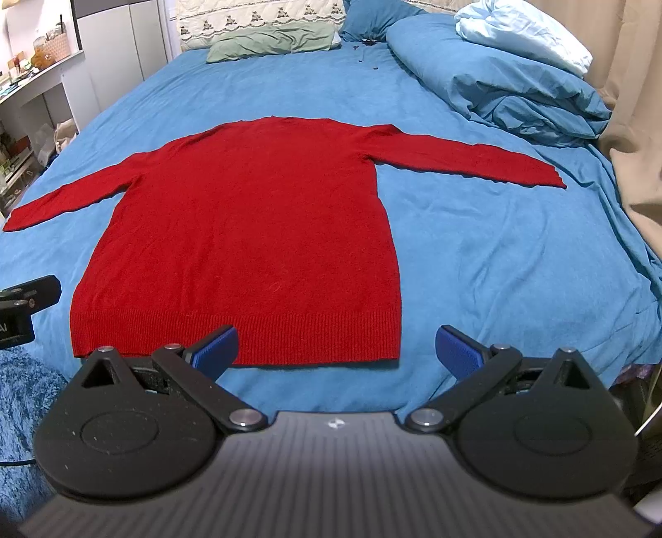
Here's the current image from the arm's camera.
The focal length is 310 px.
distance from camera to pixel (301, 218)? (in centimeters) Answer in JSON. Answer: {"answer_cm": 42.2}
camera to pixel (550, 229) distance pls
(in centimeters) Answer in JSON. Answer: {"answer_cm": 41.9}
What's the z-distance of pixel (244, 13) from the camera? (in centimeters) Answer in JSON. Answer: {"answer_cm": 117.1}
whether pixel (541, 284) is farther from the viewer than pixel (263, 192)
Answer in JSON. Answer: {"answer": false}
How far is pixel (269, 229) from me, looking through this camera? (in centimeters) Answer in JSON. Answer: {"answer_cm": 40.8}
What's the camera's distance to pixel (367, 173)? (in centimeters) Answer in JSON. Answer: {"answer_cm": 50.0}
